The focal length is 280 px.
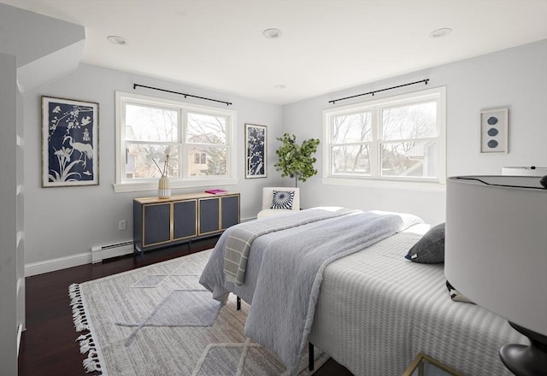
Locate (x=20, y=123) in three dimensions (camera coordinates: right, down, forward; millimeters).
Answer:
(-1911, -488, 2121)

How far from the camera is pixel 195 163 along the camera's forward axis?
15.2ft

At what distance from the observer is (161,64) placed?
3.51m

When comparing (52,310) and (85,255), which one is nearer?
(52,310)

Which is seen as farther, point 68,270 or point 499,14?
point 68,270

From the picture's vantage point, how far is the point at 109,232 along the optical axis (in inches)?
146

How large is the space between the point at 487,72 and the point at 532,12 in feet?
3.05

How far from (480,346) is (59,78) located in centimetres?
434

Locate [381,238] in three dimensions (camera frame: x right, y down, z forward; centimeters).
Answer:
(82, 39, 212)

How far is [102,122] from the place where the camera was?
11.8 feet

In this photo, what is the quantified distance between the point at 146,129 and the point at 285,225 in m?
2.87

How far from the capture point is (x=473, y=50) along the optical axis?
3139 mm

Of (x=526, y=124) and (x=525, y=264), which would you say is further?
(x=526, y=124)

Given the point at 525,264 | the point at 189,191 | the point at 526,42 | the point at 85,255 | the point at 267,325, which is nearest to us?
the point at 525,264

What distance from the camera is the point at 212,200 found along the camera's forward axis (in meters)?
4.31

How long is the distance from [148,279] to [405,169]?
3.71 metres

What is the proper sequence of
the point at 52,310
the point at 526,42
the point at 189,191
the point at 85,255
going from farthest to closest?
the point at 189,191
the point at 85,255
the point at 526,42
the point at 52,310

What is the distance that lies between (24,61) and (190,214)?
7.81 feet

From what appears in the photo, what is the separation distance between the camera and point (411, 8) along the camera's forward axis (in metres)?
2.31

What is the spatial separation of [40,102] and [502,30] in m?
4.83

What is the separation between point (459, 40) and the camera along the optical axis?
2875 mm

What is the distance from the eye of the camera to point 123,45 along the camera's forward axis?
9.77 feet

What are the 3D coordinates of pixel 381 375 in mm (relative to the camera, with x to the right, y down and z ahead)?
(493, 855, 1277)
